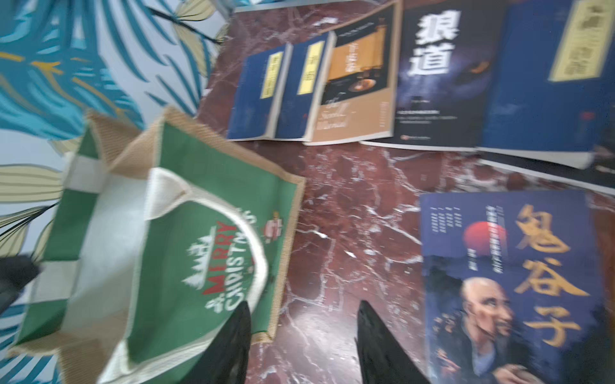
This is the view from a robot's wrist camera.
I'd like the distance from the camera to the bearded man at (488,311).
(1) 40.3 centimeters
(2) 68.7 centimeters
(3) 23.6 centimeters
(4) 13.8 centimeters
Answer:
3
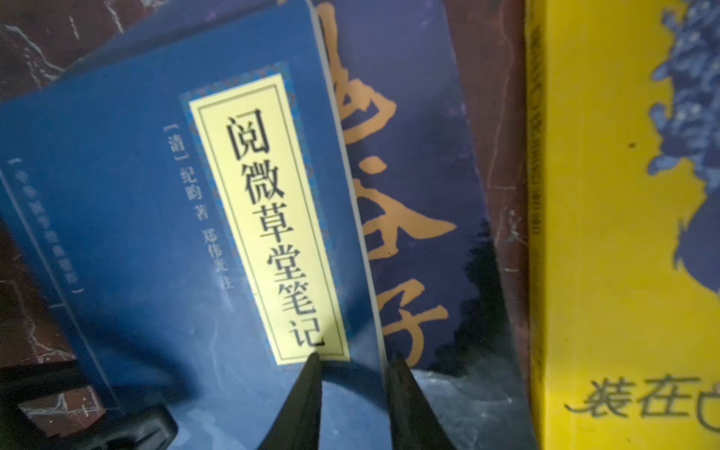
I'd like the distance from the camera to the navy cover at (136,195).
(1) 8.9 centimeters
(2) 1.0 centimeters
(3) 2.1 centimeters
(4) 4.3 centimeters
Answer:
1
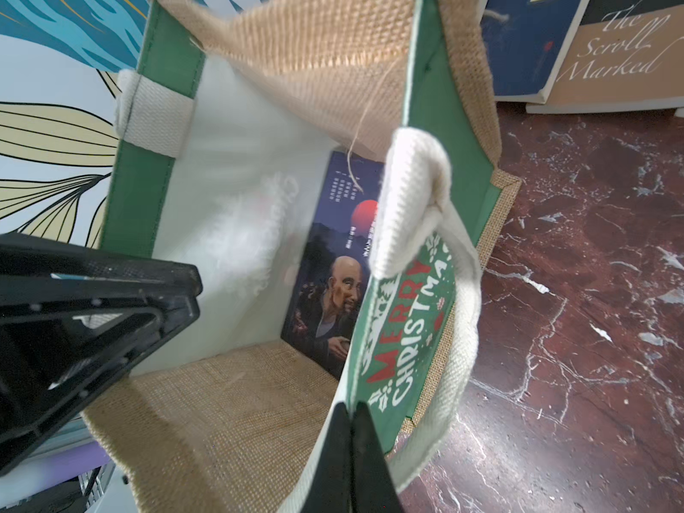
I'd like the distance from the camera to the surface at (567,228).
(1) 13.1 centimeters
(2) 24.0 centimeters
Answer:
2
